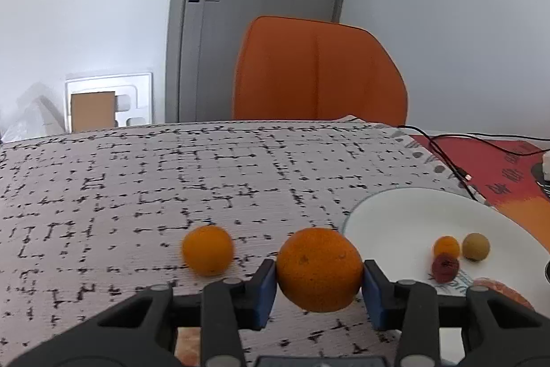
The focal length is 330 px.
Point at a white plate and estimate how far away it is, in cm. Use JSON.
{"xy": [396, 221], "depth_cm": 28.7}
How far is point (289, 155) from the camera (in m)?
0.400
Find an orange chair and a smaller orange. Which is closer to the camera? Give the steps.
Orange chair: pixel (320, 69), depth ≈ 78.4 cm
Smaller orange: pixel (207, 250), depth ≈ 21.4 cm
Compare the depths: 21.4 < 78.4
Closer to the camera: smaller orange
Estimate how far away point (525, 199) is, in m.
0.449
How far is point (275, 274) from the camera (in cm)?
12.8
